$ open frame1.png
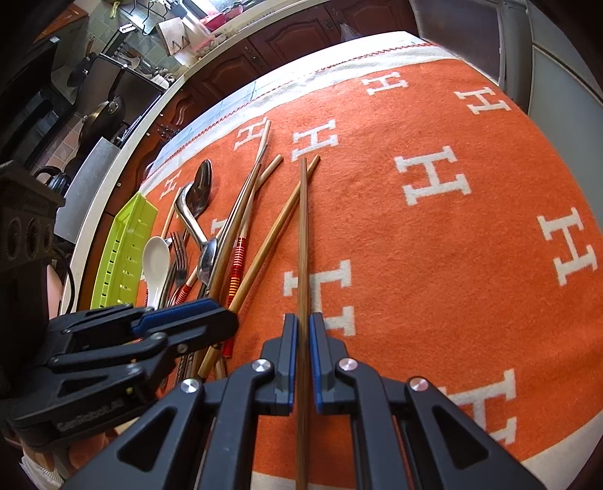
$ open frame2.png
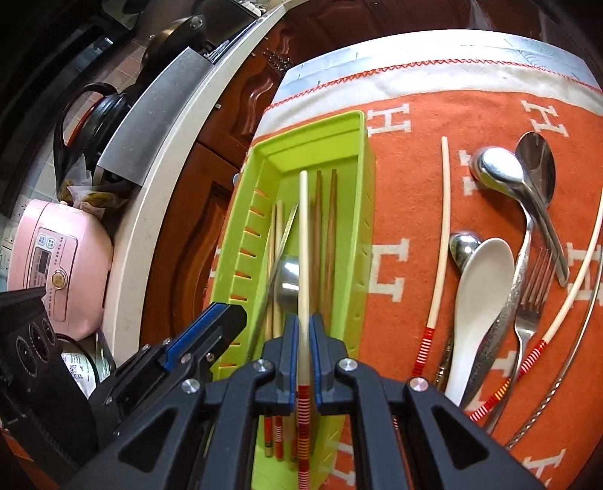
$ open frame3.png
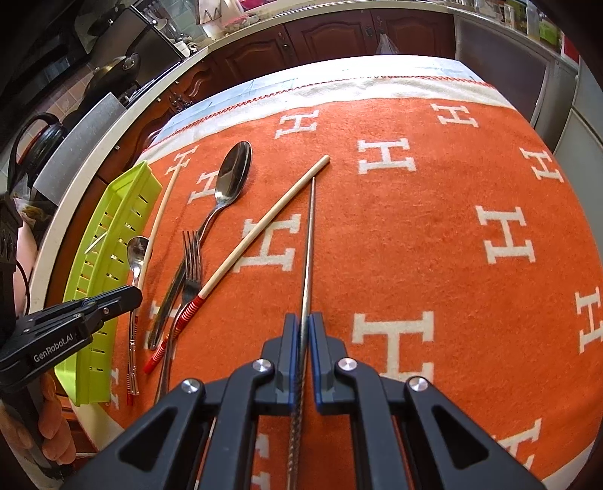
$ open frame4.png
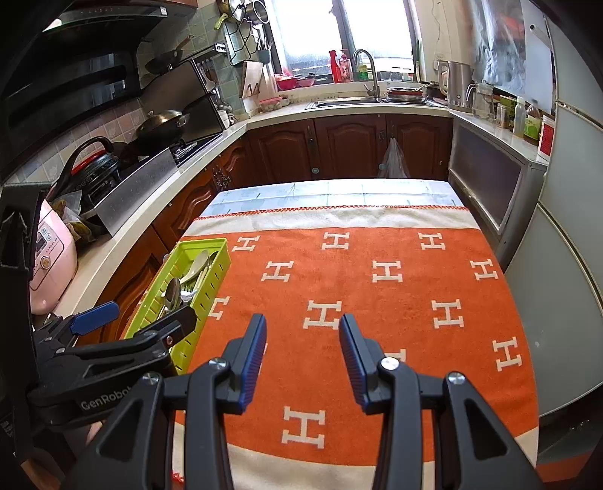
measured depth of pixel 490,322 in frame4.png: 23.2 cm
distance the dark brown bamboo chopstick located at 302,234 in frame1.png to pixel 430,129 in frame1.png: 13.4 cm
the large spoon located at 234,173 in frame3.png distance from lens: 18.6 cm
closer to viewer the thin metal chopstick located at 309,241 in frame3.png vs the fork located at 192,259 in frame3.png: The thin metal chopstick
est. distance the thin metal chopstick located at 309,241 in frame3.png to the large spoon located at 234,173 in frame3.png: 9.7 cm
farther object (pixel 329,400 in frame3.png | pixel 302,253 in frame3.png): Pixel 302,253 in frame3.png
